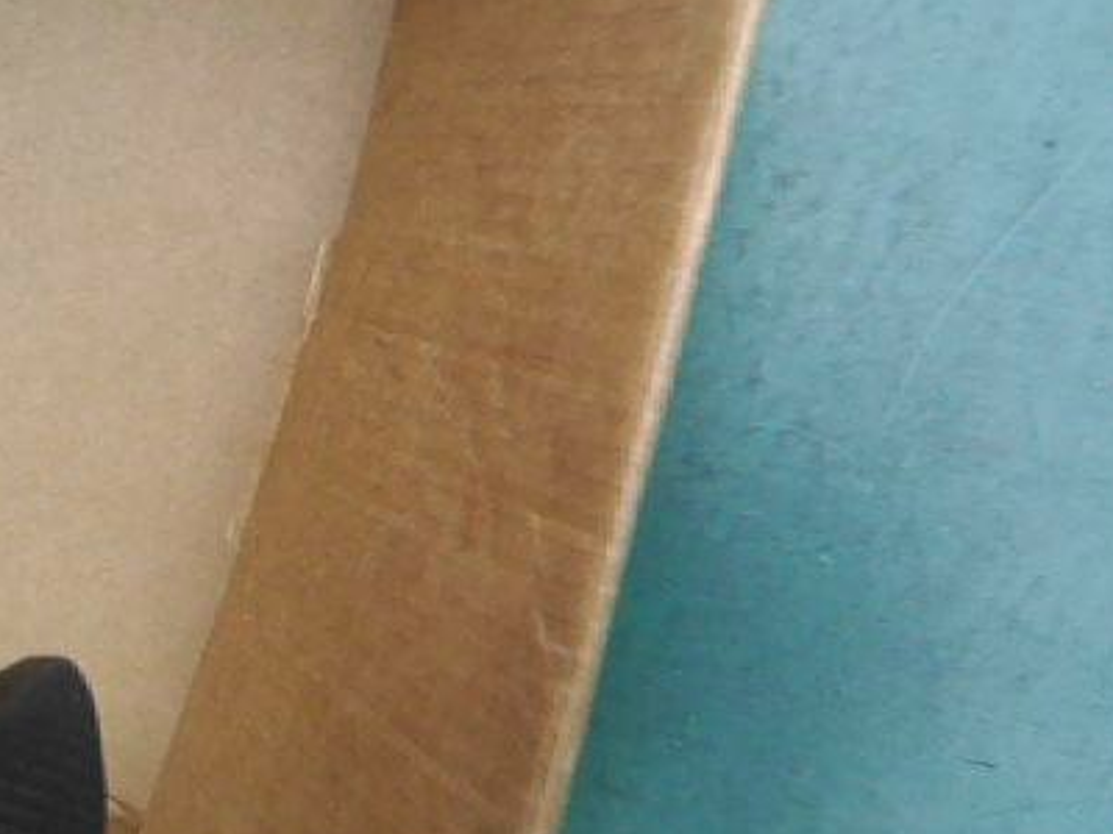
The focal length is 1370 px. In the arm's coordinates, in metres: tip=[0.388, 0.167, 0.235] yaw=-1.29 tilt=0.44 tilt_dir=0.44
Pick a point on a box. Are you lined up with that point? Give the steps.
Box: pixel (221, 176)
Where the gripper would land: (668, 618)
Error right in the picture ≈ -0.092 m
Error up in the picture ≈ 0.086 m
Picture right, in the arm's axes = (cos(yaw), sin(yaw)) = (cos(-1.29), sin(-1.29)) = (0.277, -0.961)
Picture up, in the arm's axes = (-sin(yaw), cos(yaw)) = (0.961, 0.277)
Move = error right · picture right + error up · picture up = -0.092 · (0.277, -0.961) + 0.086 · (0.961, 0.277) = (0.057, 0.112) m
Target = tip + move = (0.388, 0.167) + (0.057, 0.112) = (0.445, 0.279) m
Distance to move = √(0.057² + 0.112²) = 0.126 m
Lined up (within 0.02 m)? 0.126 ≥ 0.02, so no
